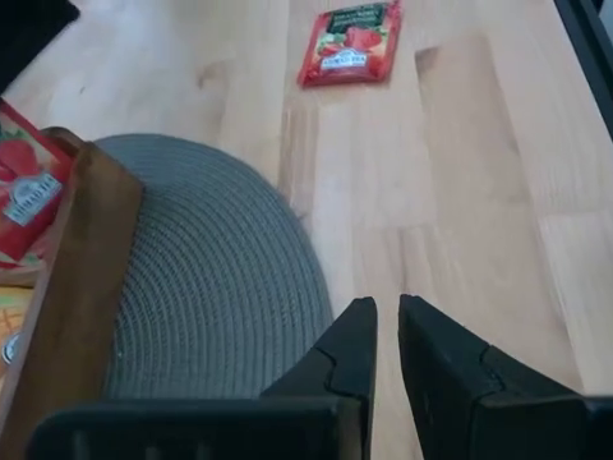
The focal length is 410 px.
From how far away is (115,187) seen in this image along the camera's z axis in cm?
27.2

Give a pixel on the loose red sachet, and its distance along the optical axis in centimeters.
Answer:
[353,45], 28.9 centimeters

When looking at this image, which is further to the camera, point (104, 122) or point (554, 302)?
point (104, 122)

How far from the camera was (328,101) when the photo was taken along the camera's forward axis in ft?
0.920

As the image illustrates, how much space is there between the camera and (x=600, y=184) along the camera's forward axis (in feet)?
0.624

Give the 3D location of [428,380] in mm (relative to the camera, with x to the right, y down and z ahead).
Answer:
(24, 29, 77)

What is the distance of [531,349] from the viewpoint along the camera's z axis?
174 millimetres

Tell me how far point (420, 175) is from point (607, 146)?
0.096 metres

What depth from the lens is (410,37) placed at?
0.282 meters

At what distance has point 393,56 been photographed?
27.8 cm

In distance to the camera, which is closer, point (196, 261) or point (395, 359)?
point (395, 359)

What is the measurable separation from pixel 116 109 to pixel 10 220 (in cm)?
16.1

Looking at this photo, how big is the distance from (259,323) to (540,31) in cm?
24.6

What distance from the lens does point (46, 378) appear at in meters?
0.210

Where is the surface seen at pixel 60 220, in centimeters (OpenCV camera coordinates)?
(-13.3, -0.5, 23.6)

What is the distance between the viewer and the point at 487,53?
0.828ft

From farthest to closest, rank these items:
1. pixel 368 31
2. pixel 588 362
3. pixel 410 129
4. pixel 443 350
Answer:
pixel 368 31 → pixel 410 129 → pixel 588 362 → pixel 443 350

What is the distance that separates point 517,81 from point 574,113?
0.127ft
